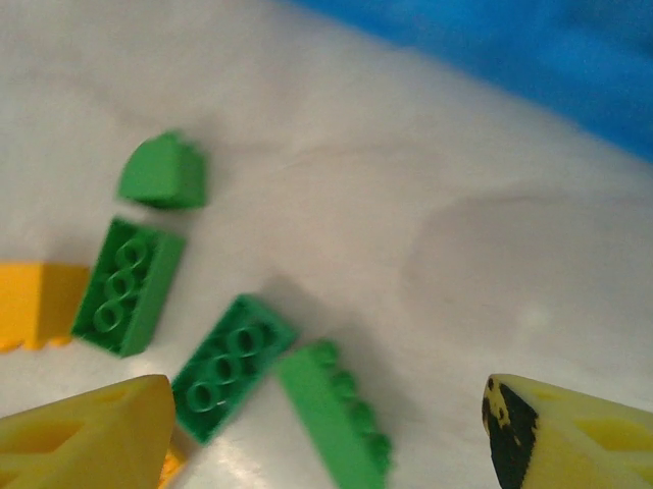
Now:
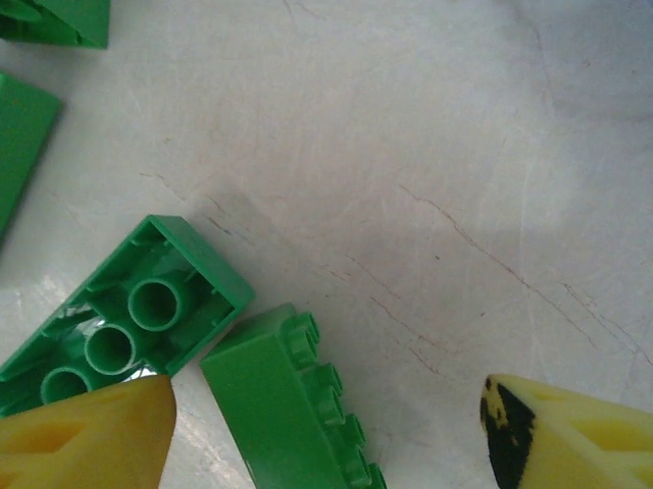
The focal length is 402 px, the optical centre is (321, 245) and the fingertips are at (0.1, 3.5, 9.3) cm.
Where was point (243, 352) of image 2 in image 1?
[295, 364]
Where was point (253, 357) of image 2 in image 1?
[299, 363]
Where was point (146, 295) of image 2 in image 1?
[238, 338]
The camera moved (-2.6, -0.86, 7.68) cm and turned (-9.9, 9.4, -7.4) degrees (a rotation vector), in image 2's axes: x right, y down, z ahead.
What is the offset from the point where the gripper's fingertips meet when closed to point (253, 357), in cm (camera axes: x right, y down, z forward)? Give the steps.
Match in image 1: (299, 363)
Lens distortion: small
Corrected for the turn = (299, 363) rotated by (9.9, -9.4, 7.4) degrees = (223, 285)
Shift in y = 285 - 357 = -72 px
Pixels from centre = 285 - 245 = 40 px
Depth = (focal length * move down - pixels from centre * move ahead) / shift = (402 * (-0.86) - 40 * 7.68) / (-72) = (-345.72 - 307.2) / (-72) = -652.92 / (-72) = 9.1 cm
Right of the camera = (x - centre x) * depth / focal length = (253 - 321) * 9.1 / 402 = -1.5 cm
Down from the camera = (y - centre y) * depth / focal length = (357 - 245) * 9.1 / 402 = 2.5 cm
From the fingertips = (right, down, depth) - fingertips = (-1.5, 2.5, 9.1) - (0.1, 3.5, 9.3) = (-1.6, -1.0, -0.2) cm
Between the fingers? maybe
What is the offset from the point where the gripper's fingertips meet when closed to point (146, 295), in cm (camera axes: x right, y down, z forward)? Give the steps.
Match in image 1: (238, 338)
Lens distortion: small
Corrected for the turn = (238, 338) rotated by (9.9, -9.4, 7.4) degrees = (162, 254)
Shift in y = 254 - 295 = -41 px
Pixels from centre = 254 - 245 = 9 px
Depth = (focal length * move down - pixels from centre * move ahead) / shift = (402 * (-0.86) - 9 * 7.68) / (-41) = (-345.72 - 69.12) / (-41) = -414.84 / (-41) = 10.1 cm
Right of the camera = (x - centre x) * depth / focal length = (146 - 321) * 10.1 / 402 = -4.4 cm
Down from the camera = (y - centre y) * depth / focal length = (295 - 245) * 10.1 / 402 = 1.3 cm
From the fingertips = (right, down, depth) - fingertips = (-4.4, 1.3, 10.1) - (0.1, 3.5, 9.3) = (-4.5, -2.2, 0.8) cm
Between the fingers? no
